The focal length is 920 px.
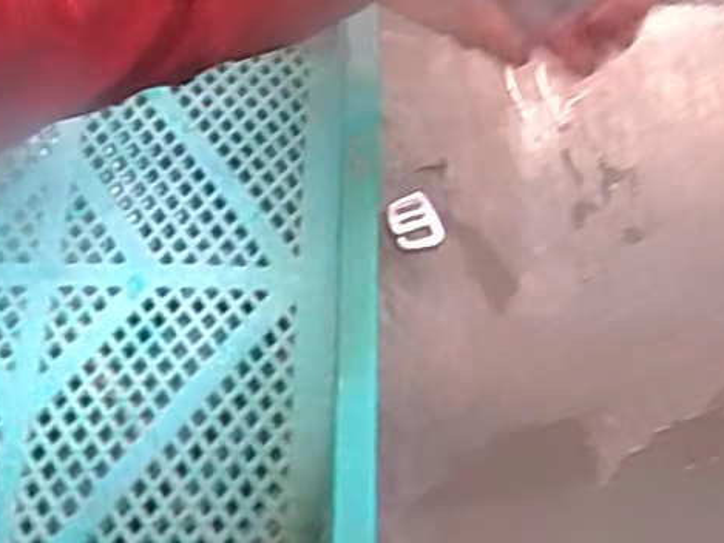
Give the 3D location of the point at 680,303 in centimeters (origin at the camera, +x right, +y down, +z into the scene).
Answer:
(17.2, 1.7, 49.6)

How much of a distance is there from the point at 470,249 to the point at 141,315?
0.617ft

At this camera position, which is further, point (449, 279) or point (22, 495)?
point (449, 279)

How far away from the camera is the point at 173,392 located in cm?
47.9

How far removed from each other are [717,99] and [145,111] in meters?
0.348

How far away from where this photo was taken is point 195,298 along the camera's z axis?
50.5 cm

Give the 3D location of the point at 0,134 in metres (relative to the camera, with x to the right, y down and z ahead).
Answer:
(-0.120, -0.046, 0.306)

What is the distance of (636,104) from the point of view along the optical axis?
56.2cm

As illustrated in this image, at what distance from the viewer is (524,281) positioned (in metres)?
0.514

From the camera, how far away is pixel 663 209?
20.67 inches

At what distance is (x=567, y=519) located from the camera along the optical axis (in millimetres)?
449

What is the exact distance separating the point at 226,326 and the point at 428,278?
116 millimetres

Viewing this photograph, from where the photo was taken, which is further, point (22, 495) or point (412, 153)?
point (412, 153)

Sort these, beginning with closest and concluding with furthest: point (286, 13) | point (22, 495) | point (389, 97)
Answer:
point (286, 13) < point (22, 495) < point (389, 97)

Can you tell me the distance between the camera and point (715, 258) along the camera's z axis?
50.5 cm

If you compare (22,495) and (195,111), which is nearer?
(22,495)

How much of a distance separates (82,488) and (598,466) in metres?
0.259

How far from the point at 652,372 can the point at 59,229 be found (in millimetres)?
338

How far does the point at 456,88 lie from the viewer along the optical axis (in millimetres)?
575

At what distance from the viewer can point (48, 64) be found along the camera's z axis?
30.1 centimetres

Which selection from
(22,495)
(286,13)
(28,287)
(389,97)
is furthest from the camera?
(389,97)

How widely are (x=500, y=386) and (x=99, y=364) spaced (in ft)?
0.701

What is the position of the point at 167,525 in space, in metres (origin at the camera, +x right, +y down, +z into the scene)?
(-0.096, 0.125, 0.453)
